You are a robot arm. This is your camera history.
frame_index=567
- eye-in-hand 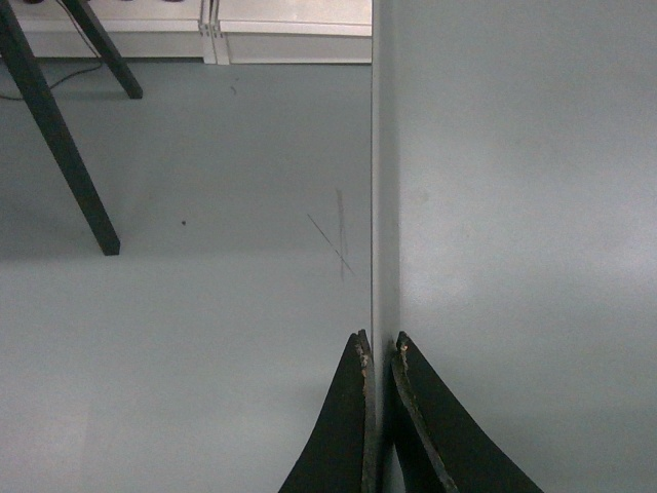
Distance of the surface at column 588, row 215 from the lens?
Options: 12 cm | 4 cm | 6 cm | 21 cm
12 cm

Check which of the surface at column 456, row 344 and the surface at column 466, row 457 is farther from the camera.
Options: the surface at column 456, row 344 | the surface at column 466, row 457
the surface at column 456, row 344

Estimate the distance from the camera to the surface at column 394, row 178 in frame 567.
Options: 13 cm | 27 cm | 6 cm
13 cm

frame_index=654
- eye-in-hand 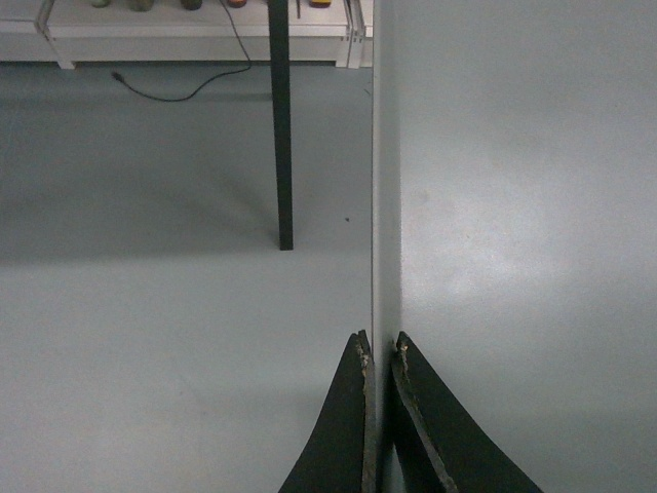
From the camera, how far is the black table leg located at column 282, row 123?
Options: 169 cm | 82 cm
82 cm

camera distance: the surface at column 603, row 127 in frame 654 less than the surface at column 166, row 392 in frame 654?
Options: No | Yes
Yes

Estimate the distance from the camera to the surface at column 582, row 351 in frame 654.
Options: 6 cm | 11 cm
11 cm

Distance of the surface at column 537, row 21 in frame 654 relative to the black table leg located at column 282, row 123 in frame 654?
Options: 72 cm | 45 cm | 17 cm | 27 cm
72 cm

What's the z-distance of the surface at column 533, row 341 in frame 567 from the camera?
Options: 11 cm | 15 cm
11 cm

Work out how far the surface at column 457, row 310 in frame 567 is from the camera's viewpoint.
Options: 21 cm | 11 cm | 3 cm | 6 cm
11 cm

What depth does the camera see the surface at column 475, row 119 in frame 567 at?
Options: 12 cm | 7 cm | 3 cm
12 cm

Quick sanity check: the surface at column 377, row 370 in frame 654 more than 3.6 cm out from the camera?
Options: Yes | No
Yes

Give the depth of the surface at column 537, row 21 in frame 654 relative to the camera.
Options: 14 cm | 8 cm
14 cm

